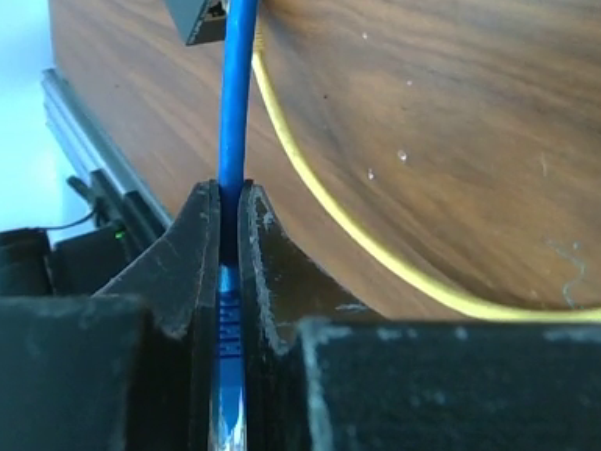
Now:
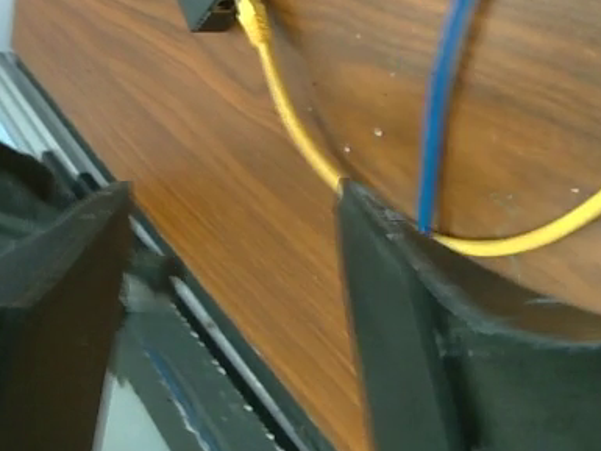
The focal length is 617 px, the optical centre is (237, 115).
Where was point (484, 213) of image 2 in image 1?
[544, 264]
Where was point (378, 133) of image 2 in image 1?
[402, 156]
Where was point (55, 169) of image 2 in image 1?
[104, 189]
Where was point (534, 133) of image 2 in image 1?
[600, 160]
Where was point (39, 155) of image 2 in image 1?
[89, 175]
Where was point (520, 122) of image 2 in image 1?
[579, 145]
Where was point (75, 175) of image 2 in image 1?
[122, 195]
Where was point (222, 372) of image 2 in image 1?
hidden
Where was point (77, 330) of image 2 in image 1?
on the gripper
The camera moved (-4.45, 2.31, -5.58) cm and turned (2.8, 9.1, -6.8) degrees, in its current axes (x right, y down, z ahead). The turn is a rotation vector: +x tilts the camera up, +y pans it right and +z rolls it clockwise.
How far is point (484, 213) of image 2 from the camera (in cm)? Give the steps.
Match in image 1: (544, 264)
Lens distortion: small
With the camera's turn undone = (544, 264) rotated by (-2.8, -9.1, 6.8) degrees = (413, 314)
Shift in y = 314 - 213 = 101 px
Pixels from centre = 314 - 115 = 199 px
Depth = (focal length × move down - pixels from centre × move ahead) / shift = (617 × 2.31 - 199 × (-5.58)) / 101 = (1425.27 - (-1110.42)) / 101 = 2535.69 / 101 = 25.1 cm
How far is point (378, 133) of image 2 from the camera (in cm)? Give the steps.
Match in image 1: (402, 156)
Lens distortion: small
With the camera's turn undone = (402, 156) rotated by (-2.8, -9.1, 6.8) degrees = (294, 198)
Shift in x = 294 - 378 = -84 px
Pixels from centre = 294 - 237 = 57 px
Depth = (focal length × move right - pixels from centre × move ahead) / shift = (617 × (-4.45) - 57 × (-5.58)) / (-84) = (-2745.65 - (-318.06)) / (-84) = -2427.59 / (-84) = 28.9 cm
